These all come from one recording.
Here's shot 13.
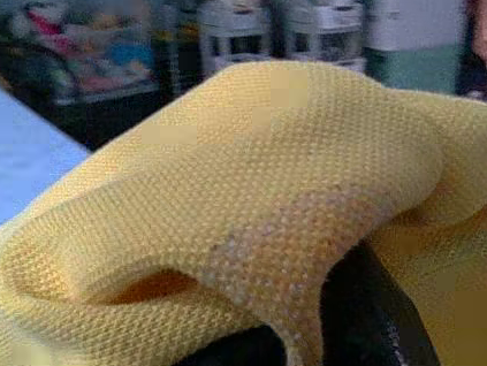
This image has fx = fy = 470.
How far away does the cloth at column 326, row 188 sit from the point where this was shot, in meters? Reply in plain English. 0.060 metres from the camera.
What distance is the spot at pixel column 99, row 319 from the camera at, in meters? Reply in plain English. About 0.060 metres.
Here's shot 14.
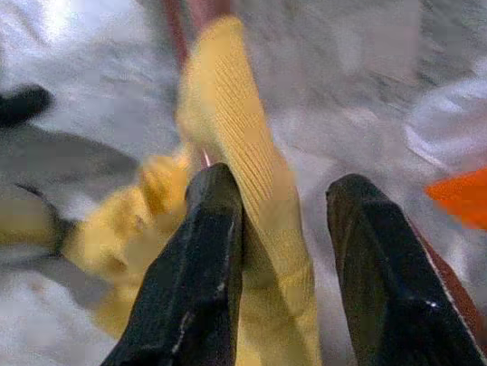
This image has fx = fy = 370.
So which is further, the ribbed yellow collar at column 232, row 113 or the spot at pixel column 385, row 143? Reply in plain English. That's the spot at pixel column 385, row 143.
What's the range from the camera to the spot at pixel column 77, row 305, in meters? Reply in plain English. 0.771 metres.
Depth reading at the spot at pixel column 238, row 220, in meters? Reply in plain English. 0.075 metres from the camera.
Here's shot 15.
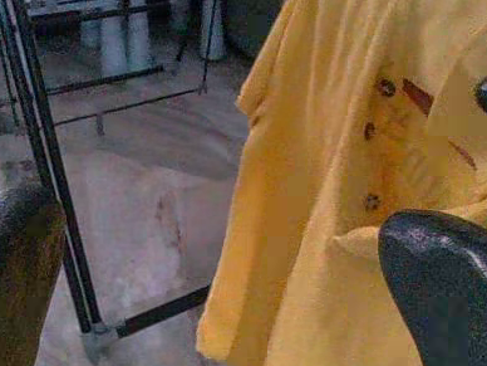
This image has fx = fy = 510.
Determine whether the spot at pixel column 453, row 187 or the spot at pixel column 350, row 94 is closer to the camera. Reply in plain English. Should be the spot at pixel column 453, row 187.
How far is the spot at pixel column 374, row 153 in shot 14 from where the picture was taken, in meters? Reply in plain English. It's roughly 1.006 metres from the lens.
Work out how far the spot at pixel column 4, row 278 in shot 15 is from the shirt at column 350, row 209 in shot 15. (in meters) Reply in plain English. About 0.307 metres.
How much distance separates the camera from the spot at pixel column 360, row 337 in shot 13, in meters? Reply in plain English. 0.060 metres, roughly.
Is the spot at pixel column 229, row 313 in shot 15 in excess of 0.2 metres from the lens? Yes
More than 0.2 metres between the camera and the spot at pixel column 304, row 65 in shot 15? Yes
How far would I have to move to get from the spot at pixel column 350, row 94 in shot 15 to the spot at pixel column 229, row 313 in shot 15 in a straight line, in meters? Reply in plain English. They're about 0.267 metres apart.
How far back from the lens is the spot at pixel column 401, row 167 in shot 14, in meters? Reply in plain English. The spot at pixel column 401, row 167 in shot 14 sits about 1.027 metres away.
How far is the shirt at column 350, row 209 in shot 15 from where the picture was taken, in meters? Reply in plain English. Approximately 0.357 metres.
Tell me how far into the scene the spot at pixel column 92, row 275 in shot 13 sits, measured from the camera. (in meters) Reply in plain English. Roughly 0.060 metres.
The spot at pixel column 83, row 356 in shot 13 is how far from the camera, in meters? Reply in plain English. The camera is 0.060 metres from the spot at pixel column 83, row 356 in shot 13.
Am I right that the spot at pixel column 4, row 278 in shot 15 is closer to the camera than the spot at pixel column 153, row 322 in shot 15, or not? Yes
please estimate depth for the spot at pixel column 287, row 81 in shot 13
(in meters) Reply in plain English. The spot at pixel column 287, row 81 in shot 13 sits about 0.076 metres away.
